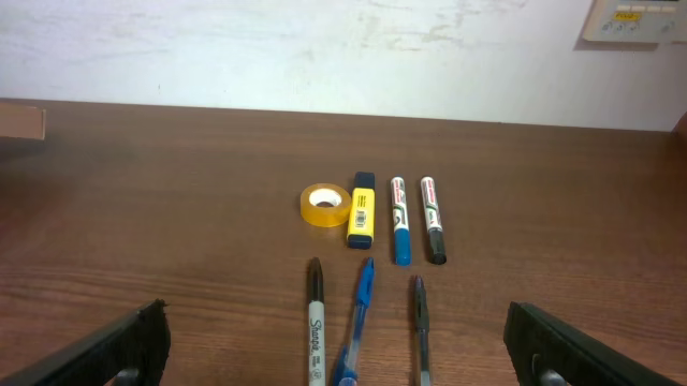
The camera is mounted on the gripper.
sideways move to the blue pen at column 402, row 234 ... right 2 in
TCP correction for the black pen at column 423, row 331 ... right 2 in / down 5 in
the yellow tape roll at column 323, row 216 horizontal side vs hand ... left
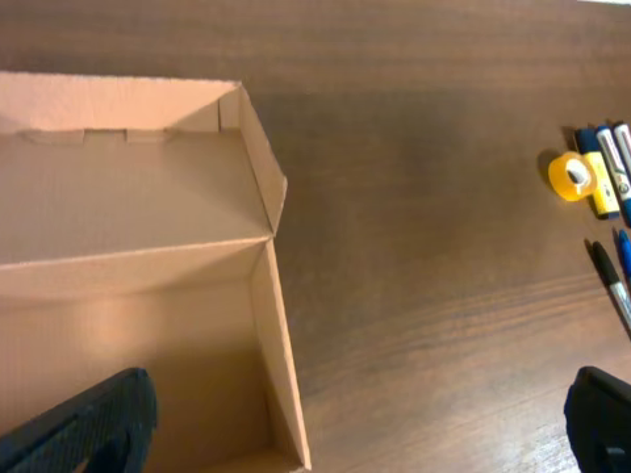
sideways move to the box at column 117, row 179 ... left 6 in
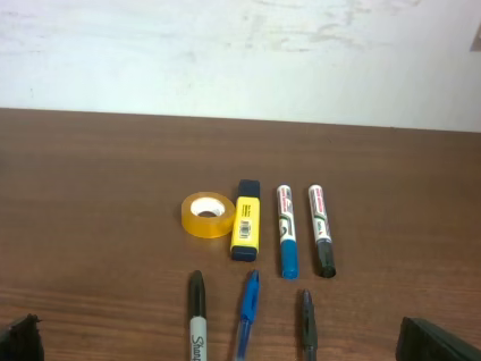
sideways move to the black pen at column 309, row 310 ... right 3 in
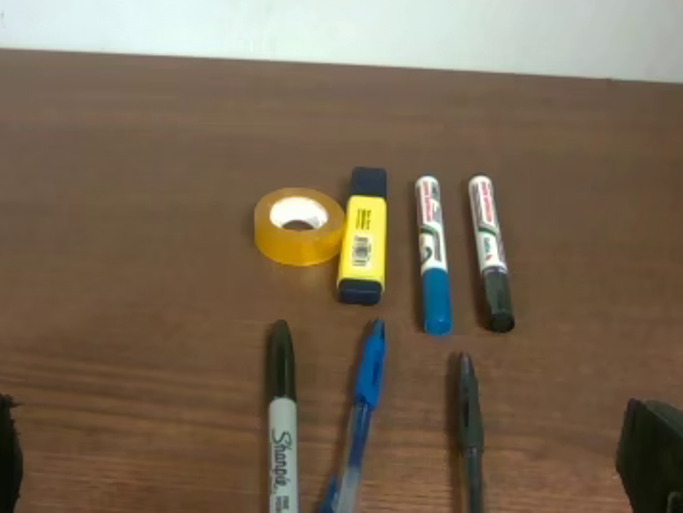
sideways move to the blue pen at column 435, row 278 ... right 2 in
